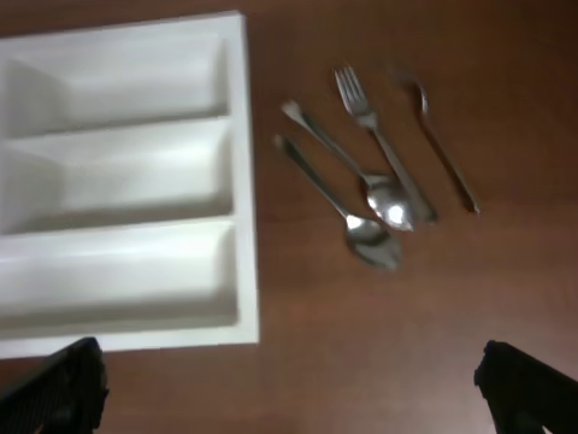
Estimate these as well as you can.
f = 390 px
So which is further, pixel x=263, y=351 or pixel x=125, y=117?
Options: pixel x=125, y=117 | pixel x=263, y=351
pixel x=125, y=117
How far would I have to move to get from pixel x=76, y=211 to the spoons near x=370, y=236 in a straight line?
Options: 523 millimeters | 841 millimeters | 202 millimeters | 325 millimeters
325 millimeters
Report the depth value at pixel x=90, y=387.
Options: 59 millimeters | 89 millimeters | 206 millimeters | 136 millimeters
89 millimeters
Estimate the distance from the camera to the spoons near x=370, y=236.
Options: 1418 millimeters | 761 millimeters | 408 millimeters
408 millimeters
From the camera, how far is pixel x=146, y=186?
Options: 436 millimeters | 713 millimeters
436 millimeters
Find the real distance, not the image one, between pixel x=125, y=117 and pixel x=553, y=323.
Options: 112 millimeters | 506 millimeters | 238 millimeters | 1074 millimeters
506 millimeters
